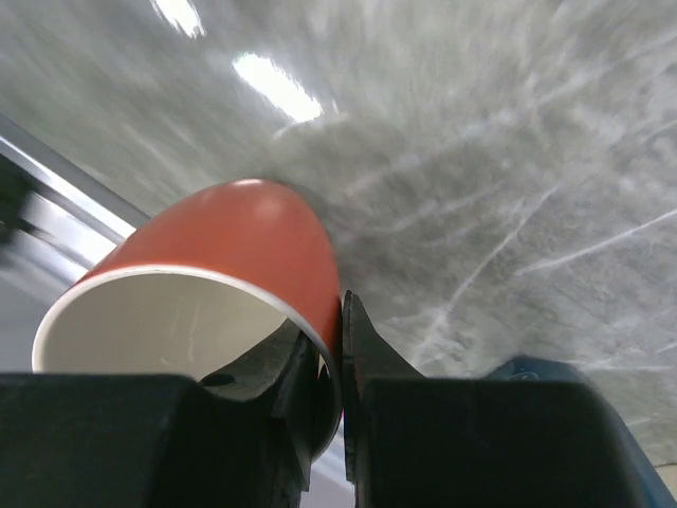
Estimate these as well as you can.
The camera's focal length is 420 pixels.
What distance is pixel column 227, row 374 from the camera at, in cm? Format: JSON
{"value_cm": 7.7}
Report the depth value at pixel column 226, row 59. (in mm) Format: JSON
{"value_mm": 189}
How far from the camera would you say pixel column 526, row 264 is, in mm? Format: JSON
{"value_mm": 215}
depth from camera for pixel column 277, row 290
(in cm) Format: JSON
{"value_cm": 10.4}
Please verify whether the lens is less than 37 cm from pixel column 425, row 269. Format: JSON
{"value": true}
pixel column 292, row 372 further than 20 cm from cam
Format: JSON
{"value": false}
